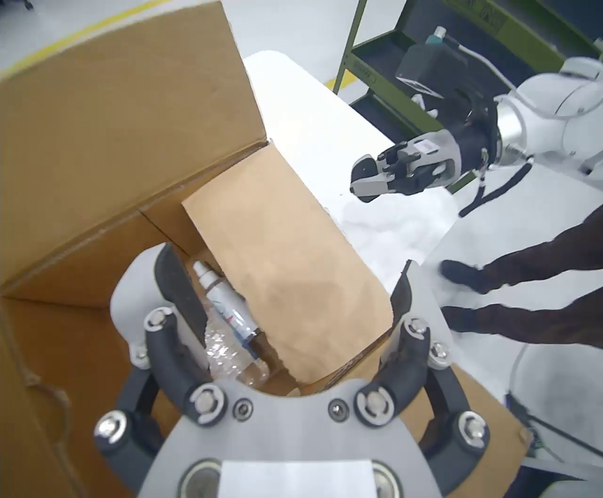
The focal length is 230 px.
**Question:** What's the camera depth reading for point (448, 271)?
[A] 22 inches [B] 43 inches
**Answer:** B

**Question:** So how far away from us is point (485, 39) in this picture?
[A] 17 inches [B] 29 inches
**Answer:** B

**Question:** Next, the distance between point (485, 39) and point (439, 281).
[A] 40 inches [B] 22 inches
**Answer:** A

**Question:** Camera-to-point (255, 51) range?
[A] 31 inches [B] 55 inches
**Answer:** B

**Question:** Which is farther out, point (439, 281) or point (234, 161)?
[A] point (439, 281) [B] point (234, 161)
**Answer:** A

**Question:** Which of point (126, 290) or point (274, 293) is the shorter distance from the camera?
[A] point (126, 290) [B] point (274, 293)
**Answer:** A

